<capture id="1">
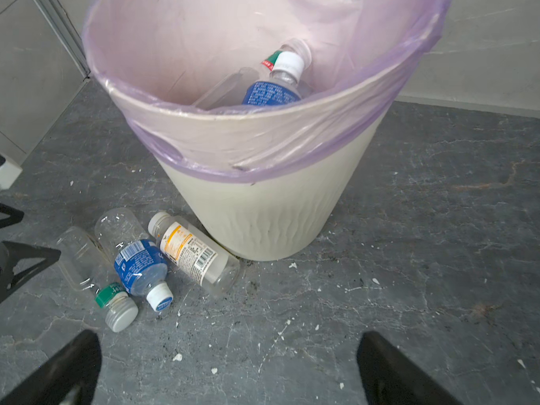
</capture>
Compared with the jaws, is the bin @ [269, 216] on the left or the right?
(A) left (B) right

B

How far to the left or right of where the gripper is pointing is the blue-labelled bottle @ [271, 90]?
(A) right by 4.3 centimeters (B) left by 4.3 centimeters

A

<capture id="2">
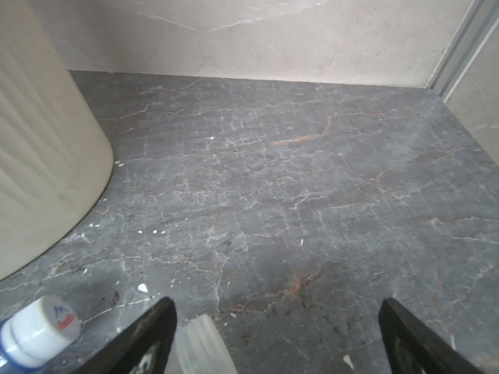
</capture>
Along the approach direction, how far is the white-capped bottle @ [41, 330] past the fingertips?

1.0 centimeters.

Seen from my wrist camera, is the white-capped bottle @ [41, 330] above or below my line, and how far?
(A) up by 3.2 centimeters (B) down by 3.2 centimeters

B

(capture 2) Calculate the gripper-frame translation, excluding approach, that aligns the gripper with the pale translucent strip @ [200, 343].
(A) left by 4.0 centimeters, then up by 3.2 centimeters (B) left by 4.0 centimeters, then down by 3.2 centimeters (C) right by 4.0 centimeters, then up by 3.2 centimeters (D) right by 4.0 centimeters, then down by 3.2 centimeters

B

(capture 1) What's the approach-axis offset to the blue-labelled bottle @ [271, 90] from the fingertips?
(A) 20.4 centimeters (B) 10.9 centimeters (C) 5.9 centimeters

A

